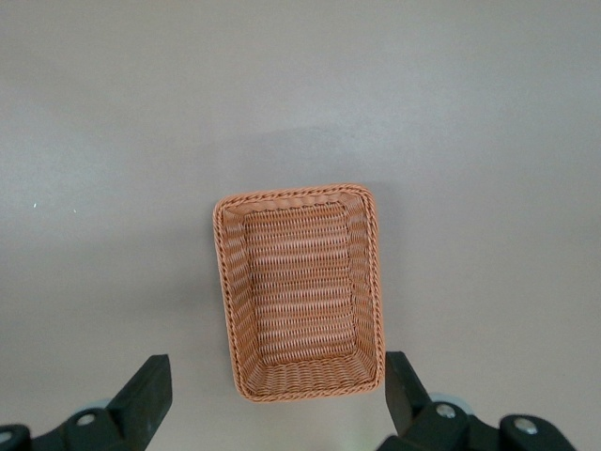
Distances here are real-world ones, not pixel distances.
Going straight from the spot at pixel x=511, y=33 to the spot at pixel x=314, y=108 covers 32.0 centimeters.
distance from the spot at pixel x=142, y=96 to the spot at pixel x=316, y=272 is roughly 39.3 centimeters
The actual distance between the spot at pixel x=148, y=147 and the spot at pixel x=67, y=166 is close to 13.8 centimeters.
The spot at pixel x=148, y=147 has a depth from the camera of 57.6 centimeters.
Seen from the camera, the spot at pixel x=67, y=166 lies at a depth of 58.0 centimeters.
